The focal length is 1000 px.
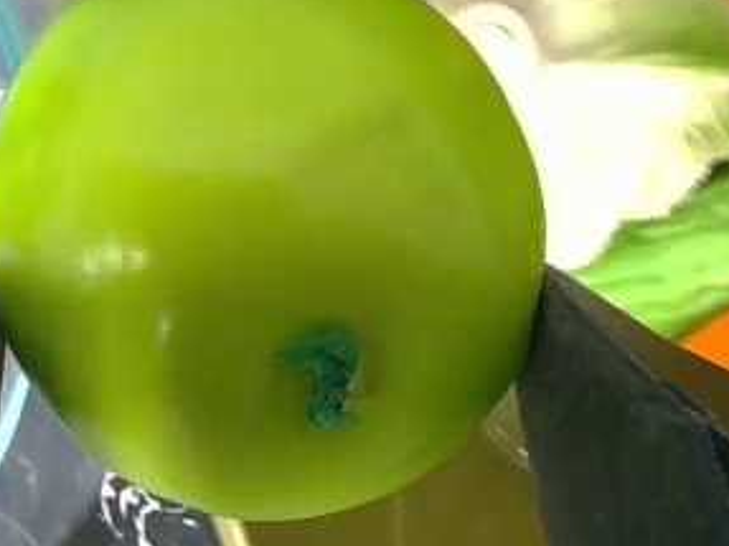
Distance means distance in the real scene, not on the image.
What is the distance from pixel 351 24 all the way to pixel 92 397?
0.182ft

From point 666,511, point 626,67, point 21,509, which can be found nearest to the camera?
point 666,511

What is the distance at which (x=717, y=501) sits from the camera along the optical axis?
8.6 centimetres

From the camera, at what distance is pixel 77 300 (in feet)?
0.379

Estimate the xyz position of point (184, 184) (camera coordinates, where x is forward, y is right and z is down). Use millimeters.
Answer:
(111, -20, -10)

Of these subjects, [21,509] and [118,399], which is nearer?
[118,399]

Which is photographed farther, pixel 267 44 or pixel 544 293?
pixel 544 293

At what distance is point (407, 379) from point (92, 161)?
46mm

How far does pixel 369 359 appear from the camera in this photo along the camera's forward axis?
0.121 metres

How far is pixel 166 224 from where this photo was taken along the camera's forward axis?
0.111 m

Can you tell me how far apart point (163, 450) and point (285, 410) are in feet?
0.053

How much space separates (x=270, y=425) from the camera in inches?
4.81

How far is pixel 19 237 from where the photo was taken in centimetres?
11.8

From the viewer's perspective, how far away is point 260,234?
0.113 meters

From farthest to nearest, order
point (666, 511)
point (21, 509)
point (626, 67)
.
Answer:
1. point (21, 509)
2. point (626, 67)
3. point (666, 511)

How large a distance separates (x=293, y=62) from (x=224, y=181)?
16mm

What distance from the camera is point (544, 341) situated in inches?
5.24

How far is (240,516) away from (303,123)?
0.053 meters

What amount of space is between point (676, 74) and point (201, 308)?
184 mm

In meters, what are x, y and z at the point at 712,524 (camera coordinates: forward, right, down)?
(0.087, 0.028, 0.020)

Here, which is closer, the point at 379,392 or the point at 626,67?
the point at 379,392

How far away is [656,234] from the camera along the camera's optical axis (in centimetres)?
29.9

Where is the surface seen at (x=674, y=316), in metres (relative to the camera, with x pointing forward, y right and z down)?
(0.302, 0.089, 0.012)
